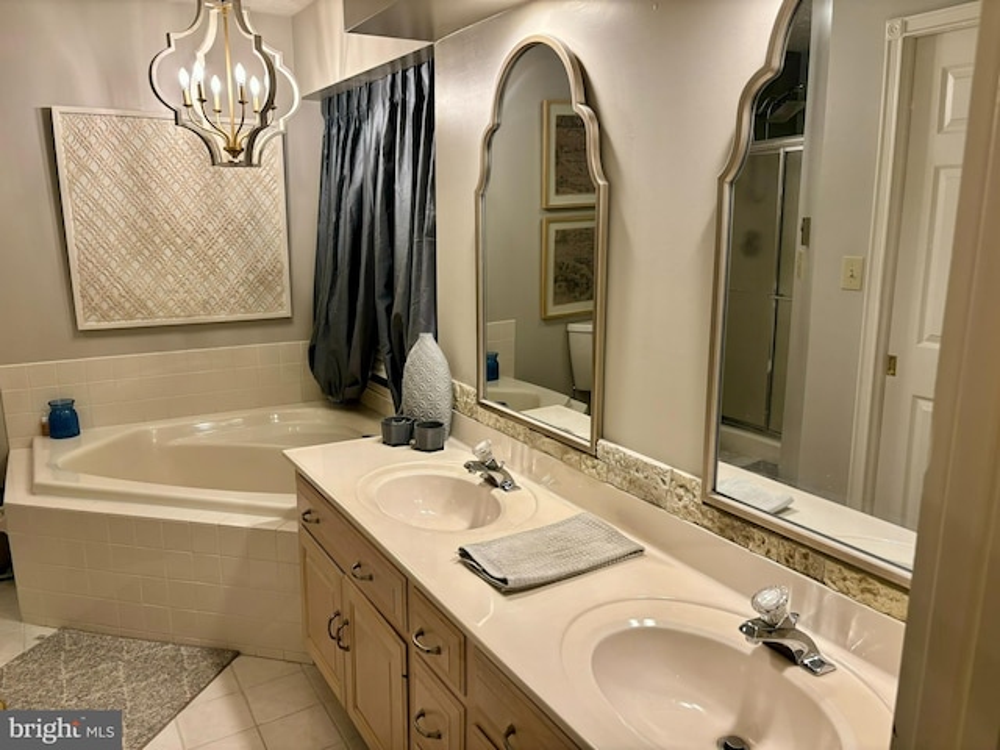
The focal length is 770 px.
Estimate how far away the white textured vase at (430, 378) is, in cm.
248.2
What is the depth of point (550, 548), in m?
1.607
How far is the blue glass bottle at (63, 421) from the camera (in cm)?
327.9
